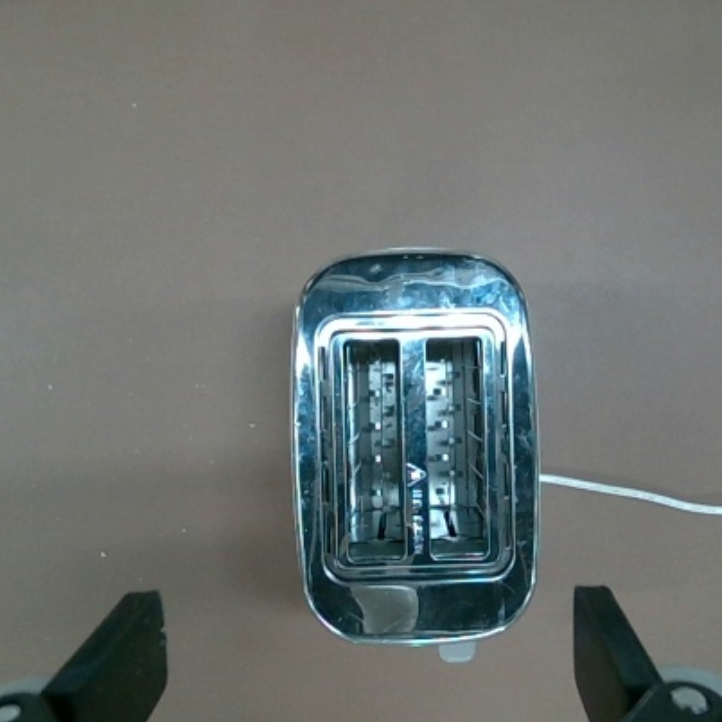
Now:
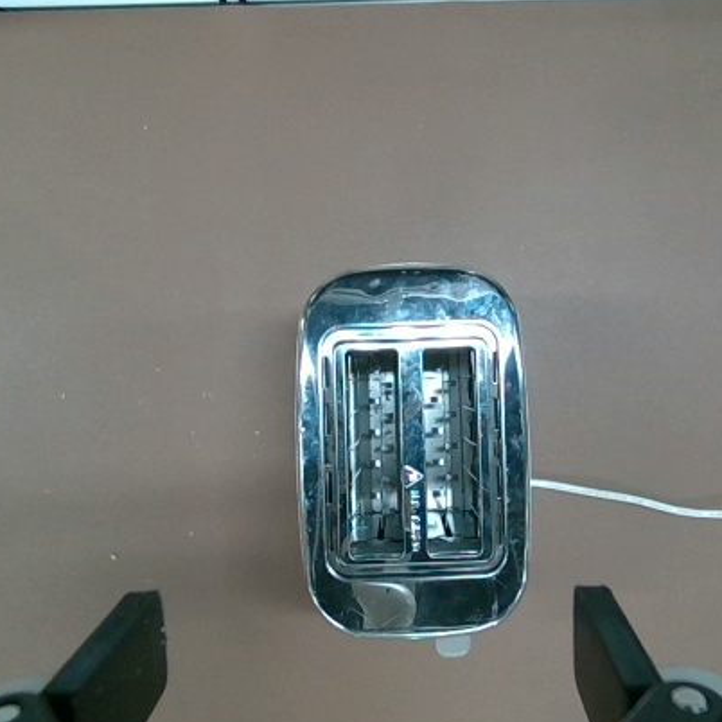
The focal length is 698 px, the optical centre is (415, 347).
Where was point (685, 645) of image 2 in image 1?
[697, 646]
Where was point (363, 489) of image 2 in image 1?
[363, 485]
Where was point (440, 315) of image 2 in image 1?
[445, 303]
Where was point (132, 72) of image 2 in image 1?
[120, 47]
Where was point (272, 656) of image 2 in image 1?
[268, 657]
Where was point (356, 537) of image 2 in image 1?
[355, 538]
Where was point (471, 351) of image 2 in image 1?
[477, 341]
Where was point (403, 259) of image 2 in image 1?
[405, 244]
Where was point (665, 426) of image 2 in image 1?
[678, 419]
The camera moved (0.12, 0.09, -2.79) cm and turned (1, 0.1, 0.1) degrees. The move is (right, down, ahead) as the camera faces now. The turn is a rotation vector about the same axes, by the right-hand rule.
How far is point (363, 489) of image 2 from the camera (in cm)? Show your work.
In image 1: (363, 485)
Lens distortion: small
With the camera's turn undone = (363, 485) rotated by (-1, -0.1, -0.1) degrees = (362, 498)
Shift in y = 498 - 489 = 9 px, too small to triangulate
Estimated depth: about 51.5 cm
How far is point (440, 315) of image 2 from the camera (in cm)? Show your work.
In image 1: (445, 303)
Lens distortion: small
With the camera's turn undone = (445, 303) rotated by (-1, -0.1, -0.1) degrees = (444, 315)
Shift in x = 444 - 440 = 4 px, too small to triangulate
Estimated depth: about 46.2 cm
